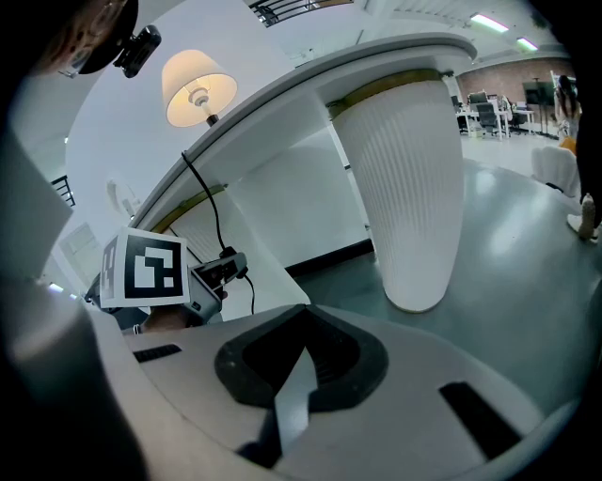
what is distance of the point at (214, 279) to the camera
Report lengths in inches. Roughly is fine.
7 in

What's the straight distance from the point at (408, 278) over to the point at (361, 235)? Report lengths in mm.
446 mm

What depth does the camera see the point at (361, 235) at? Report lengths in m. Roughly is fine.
0.80 m

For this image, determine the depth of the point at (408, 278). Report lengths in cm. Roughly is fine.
38 cm

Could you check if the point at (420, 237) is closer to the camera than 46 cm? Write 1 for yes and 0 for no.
1

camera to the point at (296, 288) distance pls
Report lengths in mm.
700 mm

